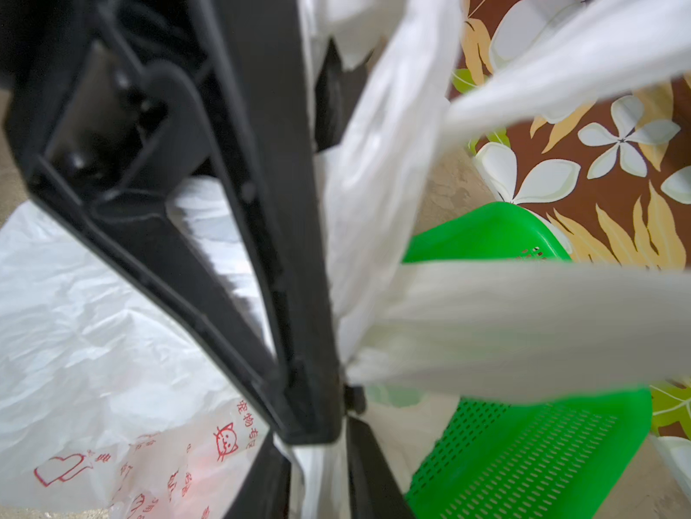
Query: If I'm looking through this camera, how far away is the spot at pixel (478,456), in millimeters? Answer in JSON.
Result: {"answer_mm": 345}
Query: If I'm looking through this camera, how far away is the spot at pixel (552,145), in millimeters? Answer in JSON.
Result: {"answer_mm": 494}
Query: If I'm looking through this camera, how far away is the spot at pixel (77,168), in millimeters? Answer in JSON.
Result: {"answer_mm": 52}
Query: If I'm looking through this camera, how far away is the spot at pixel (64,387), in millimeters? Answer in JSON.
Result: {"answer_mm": 101}
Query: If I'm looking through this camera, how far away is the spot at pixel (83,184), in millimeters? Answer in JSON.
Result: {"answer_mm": 55}
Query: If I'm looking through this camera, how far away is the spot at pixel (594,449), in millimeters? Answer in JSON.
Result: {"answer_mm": 311}
